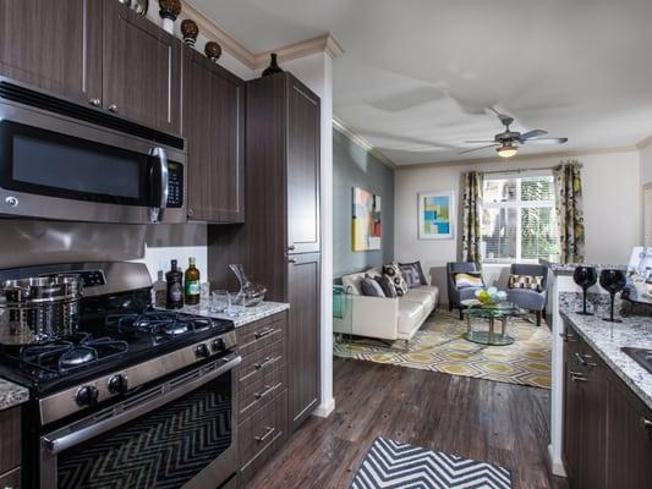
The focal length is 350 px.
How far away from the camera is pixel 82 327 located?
1.58 m

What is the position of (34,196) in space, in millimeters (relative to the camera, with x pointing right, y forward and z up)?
(-994, 1217, 165)

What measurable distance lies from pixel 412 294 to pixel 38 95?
4.75m

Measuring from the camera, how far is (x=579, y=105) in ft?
12.9

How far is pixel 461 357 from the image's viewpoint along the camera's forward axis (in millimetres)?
3802

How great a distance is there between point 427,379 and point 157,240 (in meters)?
2.60

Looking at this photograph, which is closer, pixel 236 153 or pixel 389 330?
pixel 236 153

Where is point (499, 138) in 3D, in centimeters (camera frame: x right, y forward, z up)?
(200, 407, 122)

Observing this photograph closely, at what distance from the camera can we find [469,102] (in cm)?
383

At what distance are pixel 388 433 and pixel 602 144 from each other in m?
5.72

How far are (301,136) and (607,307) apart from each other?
6.62ft

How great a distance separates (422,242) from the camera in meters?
6.90

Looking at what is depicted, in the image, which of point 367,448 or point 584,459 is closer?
point 584,459

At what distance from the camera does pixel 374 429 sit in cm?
244

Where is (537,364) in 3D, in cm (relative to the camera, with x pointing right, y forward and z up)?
(214, 357, -122)

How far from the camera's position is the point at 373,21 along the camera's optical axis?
2.40 metres

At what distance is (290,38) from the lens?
257 cm

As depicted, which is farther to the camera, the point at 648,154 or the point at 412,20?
the point at 648,154

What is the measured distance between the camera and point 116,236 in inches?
72.2

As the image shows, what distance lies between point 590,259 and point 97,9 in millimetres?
6996

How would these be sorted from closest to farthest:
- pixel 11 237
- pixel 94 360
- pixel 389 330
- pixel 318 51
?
pixel 94 360 < pixel 11 237 < pixel 318 51 < pixel 389 330

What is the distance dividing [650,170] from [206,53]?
6259 millimetres

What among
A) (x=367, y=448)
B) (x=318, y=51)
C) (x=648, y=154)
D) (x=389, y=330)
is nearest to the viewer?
(x=367, y=448)
